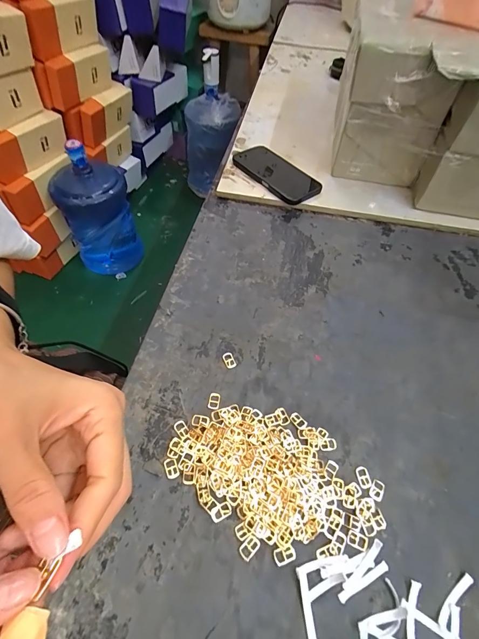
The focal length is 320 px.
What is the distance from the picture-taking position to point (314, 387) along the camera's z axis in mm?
365

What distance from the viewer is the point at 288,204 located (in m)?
0.538

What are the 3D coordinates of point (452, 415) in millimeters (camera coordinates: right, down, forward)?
(235, 106, 353)

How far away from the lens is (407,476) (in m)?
0.318

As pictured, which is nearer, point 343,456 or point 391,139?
point 343,456

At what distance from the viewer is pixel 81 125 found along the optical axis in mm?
1206

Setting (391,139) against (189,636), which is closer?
(189,636)

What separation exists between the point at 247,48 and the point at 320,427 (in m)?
1.886

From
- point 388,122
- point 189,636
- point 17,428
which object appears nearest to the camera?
point 17,428

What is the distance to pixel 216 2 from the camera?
1.518 metres

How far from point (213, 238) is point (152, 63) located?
1312 millimetres

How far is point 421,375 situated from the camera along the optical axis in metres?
0.380

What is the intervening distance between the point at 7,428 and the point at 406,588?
1.060 ft

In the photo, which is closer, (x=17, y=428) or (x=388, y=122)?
(x=17, y=428)

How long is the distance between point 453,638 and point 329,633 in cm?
9.7

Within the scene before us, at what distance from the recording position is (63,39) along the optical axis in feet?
3.553

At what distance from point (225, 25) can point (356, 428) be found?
1.971 meters

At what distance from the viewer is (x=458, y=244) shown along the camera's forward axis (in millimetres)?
512

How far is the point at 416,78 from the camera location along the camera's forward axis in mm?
441

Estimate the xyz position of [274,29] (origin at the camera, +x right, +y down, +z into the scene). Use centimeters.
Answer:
(17.5, -145.8, 160.9)

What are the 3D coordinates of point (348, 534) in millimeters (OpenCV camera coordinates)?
(98, 192, 286)

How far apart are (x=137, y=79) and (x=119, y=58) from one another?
108mm

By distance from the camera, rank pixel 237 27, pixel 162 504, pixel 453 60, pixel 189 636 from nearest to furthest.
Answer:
pixel 189 636 < pixel 162 504 < pixel 453 60 < pixel 237 27
